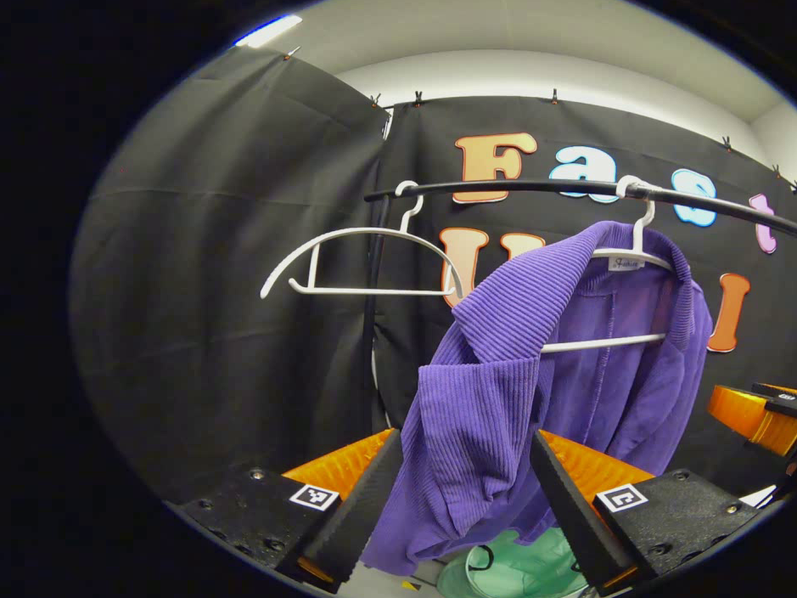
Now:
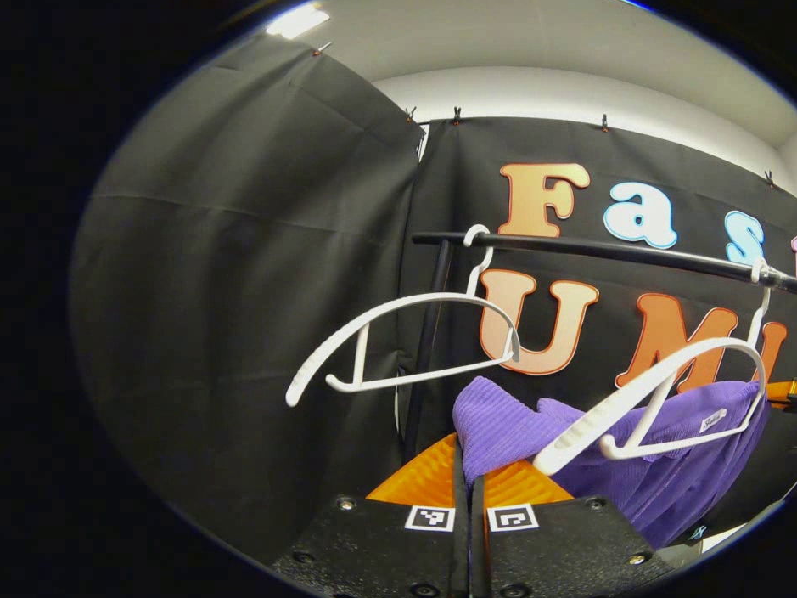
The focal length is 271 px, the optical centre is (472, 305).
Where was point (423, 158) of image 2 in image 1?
[388, 137]
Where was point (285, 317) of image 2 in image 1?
hidden
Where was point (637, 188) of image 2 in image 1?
[582, 151]
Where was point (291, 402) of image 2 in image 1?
[266, 290]
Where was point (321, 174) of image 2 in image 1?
[295, 159]
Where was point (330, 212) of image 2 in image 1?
[304, 190]
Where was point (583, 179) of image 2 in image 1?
[530, 146]
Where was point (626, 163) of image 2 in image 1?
[573, 130]
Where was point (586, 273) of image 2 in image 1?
[533, 225]
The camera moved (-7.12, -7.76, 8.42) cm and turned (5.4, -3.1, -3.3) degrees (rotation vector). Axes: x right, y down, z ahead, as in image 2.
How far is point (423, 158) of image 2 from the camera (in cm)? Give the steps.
In image 1: (388, 137)
Lens distortion: too large to triangulate
Depth by eye ≈ 88.2 cm
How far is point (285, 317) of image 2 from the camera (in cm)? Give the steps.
In image 1: hidden, so can't triangulate
Depth by eye ≈ 49.0 cm
